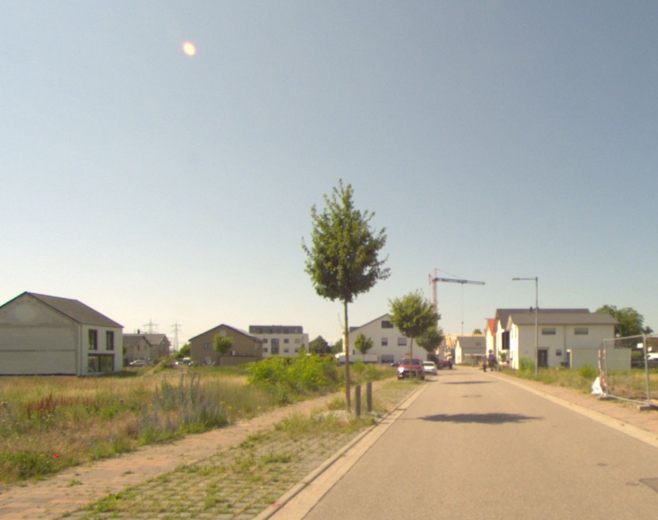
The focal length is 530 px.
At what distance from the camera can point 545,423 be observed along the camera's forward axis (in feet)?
37.9

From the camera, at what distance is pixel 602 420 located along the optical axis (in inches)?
446

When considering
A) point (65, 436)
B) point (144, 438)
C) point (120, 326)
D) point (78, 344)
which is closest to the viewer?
point (144, 438)

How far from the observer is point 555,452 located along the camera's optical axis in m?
8.00

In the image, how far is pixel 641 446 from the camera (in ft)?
26.1

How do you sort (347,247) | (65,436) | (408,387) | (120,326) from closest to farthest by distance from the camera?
(65,436) → (347,247) → (408,387) → (120,326)

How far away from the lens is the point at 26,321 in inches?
2712

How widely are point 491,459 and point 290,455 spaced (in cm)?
334

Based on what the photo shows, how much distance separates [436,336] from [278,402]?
46223 millimetres

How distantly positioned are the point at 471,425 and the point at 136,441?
715 cm

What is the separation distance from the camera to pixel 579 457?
738 cm

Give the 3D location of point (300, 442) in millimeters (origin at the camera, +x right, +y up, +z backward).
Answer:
(-532, -3505, -10213)

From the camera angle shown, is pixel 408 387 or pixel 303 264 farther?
pixel 408 387

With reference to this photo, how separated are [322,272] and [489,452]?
731 cm

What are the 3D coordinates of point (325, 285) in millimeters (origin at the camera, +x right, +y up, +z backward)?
(19, -682, -14307)

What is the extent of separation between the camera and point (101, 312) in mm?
75772

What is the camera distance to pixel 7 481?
7.03 m

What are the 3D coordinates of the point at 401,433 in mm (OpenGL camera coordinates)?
(1621, -3817, -11401)

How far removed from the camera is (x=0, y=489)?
6911 mm

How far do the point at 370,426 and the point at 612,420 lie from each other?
19.0ft

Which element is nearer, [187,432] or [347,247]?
[187,432]

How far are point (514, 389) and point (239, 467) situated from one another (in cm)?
1892

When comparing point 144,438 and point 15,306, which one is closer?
point 144,438
